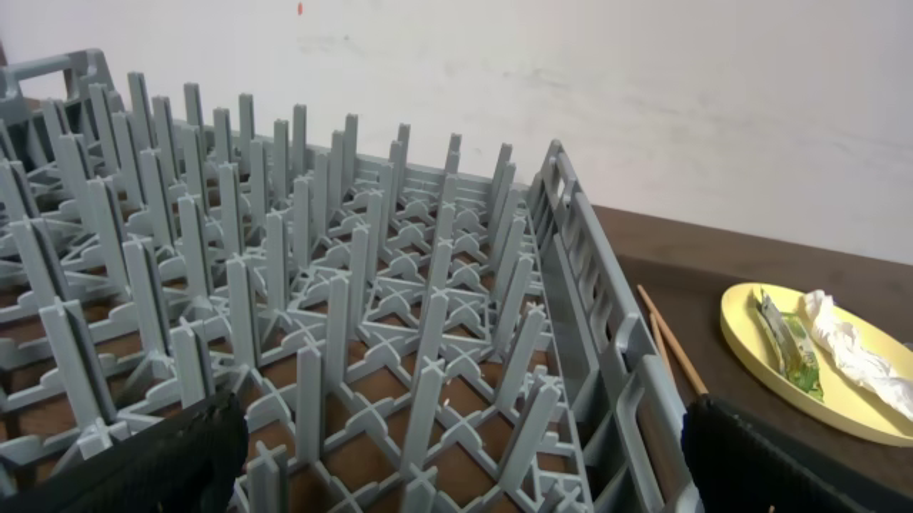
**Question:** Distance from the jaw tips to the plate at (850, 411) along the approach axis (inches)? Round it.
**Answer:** 8 in

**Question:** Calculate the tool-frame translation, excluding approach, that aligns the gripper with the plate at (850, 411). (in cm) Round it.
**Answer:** 31 cm right, then 20 cm down

